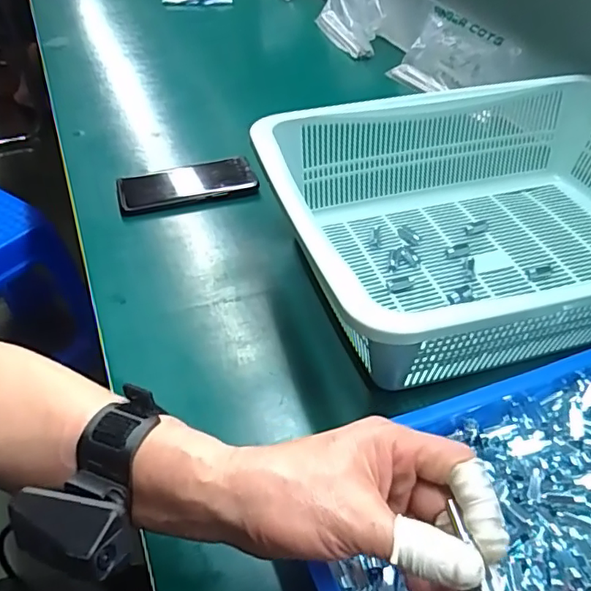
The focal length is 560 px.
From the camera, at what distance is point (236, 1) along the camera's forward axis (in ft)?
4.08

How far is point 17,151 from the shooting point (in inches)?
89.40

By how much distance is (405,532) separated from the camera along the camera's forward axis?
0.867ft

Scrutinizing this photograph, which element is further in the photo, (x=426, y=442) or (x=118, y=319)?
(x=118, y=319)

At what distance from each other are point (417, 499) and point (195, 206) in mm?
463

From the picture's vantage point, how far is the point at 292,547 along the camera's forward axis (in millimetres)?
264

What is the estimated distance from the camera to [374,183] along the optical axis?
0.64m

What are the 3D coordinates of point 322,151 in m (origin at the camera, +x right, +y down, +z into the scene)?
(0.029, -0.153, 0.600)

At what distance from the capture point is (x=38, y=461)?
1.028 ft

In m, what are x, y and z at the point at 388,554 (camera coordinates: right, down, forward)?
(0.042, 0.119, 0.258)

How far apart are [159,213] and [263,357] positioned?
25.4cm

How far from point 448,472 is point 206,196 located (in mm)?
477

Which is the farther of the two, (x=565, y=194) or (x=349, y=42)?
(x=349, y=42)

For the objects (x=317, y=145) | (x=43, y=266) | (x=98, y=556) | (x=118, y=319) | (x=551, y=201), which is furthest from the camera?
(x=43, y=266)

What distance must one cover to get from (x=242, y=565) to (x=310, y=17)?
1.16m

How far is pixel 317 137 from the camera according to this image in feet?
1.93

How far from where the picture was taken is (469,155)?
0.66 meters

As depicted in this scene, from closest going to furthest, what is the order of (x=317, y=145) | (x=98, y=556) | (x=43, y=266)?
1. (x=98, y=556)
2. (x=317, y=145)
3. (x=43, y=266)

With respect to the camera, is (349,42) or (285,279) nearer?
(285,279)

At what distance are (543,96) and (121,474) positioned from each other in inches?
23.73

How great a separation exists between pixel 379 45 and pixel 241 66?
42.1cm

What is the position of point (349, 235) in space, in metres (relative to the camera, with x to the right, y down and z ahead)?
(0.059, -0.066, 0.615)

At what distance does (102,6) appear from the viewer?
128.4 cm
